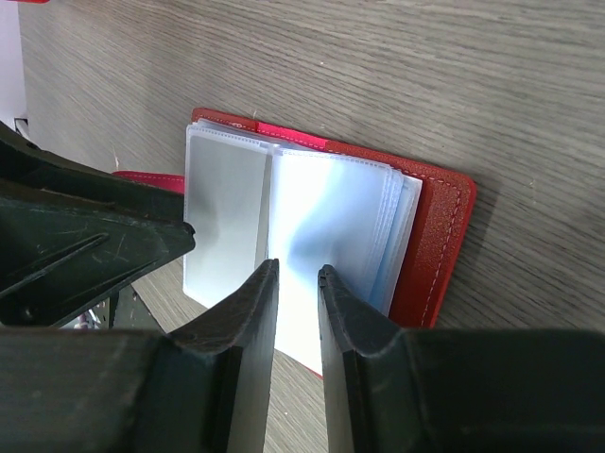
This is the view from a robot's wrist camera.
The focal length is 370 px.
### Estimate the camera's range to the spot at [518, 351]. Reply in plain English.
Around 3.3 cm.

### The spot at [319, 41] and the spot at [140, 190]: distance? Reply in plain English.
Looks like 11.4 cm.

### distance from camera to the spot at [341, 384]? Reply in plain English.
That's 6.3 cm.

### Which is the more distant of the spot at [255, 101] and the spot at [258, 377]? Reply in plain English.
the spot at [255, 101]

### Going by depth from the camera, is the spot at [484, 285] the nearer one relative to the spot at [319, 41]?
Yes

